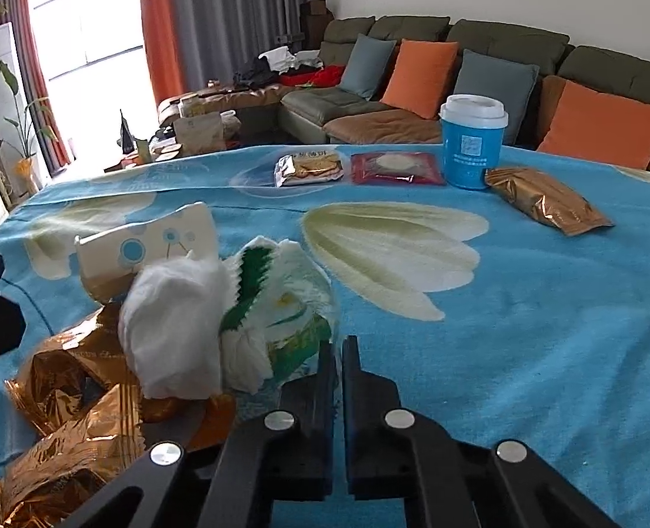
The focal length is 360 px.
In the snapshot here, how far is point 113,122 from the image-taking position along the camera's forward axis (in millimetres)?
3169

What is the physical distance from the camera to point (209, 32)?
9.787 feet

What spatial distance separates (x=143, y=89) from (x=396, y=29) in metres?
2.66

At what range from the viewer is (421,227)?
0.821 ft

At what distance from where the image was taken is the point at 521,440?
4.75 inches

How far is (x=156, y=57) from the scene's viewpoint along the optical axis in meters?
2.91

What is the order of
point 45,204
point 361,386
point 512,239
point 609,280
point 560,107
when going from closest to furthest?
1. point 361,386
2. point 609,280
3. point 512,239
4. point 45,204
5. point 560,107

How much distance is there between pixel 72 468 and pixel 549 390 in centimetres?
19.9

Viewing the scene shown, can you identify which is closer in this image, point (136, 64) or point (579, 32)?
point (579, 32)

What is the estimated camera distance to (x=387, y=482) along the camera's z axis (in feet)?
0.21

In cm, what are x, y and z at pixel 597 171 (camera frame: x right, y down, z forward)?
(31.0, -10.6, 31.7)

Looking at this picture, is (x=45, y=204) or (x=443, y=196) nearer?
(x=443, y=196)

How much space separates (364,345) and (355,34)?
9.097ft

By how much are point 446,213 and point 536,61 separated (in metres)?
1.44

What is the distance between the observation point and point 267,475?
65 mm

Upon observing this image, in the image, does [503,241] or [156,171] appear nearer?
[503,241]

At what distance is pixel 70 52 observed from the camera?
2546mm

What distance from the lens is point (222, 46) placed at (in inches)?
122.42

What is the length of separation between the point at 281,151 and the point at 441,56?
153.6 cm

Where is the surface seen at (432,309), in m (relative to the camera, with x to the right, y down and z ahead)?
(0.058, 0.024, 0.187)

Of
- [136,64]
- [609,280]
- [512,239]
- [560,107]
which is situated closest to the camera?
[609,280]

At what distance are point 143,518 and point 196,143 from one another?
3.827 ft

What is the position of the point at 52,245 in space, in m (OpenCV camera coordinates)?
(-0.255, -0.017, 0.268)
